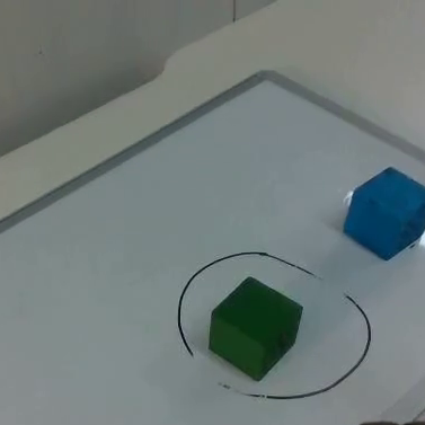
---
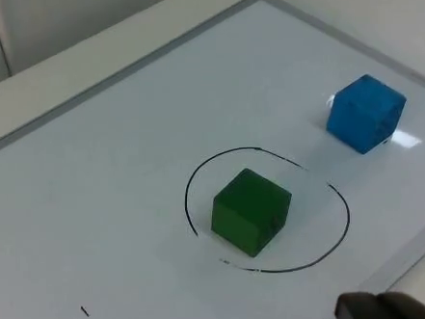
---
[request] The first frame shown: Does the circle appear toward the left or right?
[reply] Right.
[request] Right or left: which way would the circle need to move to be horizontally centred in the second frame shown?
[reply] Left.
